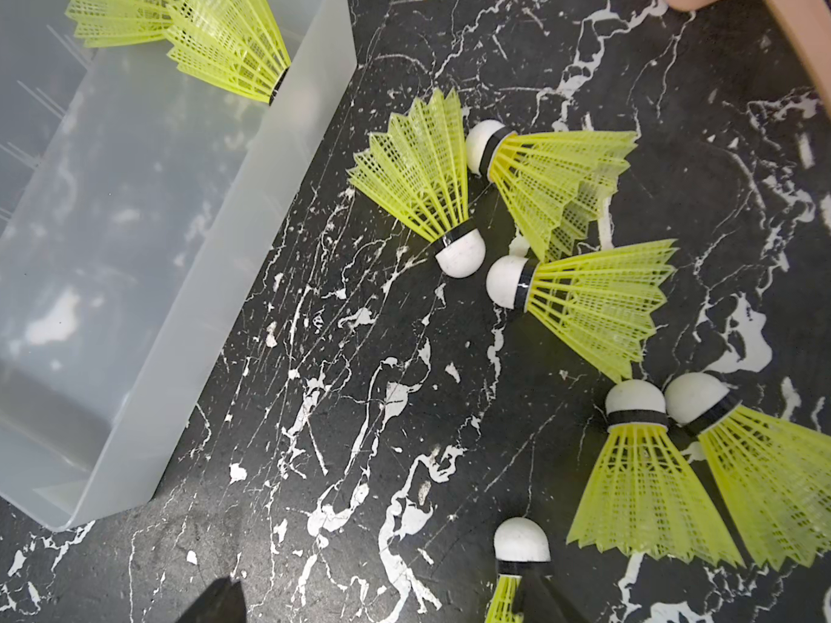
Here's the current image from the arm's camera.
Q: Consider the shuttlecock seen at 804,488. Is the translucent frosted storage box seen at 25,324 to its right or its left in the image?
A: left
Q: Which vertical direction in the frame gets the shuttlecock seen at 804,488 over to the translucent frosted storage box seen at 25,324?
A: up
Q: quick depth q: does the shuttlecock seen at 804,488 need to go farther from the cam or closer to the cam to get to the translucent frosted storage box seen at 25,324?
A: farther
